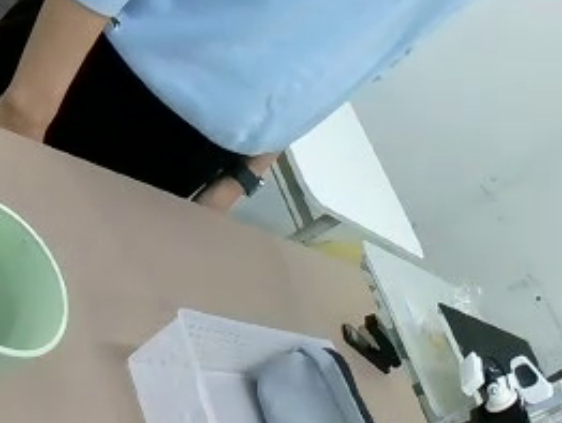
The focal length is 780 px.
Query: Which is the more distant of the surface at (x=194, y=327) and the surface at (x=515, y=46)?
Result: The surface at (x=515, y=46).
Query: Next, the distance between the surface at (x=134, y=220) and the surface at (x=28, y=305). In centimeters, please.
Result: 41.1 cm.
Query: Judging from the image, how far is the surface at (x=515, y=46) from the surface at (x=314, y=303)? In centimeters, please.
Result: 193.2 cm.
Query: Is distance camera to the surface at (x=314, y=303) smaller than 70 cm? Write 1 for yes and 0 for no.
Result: 0
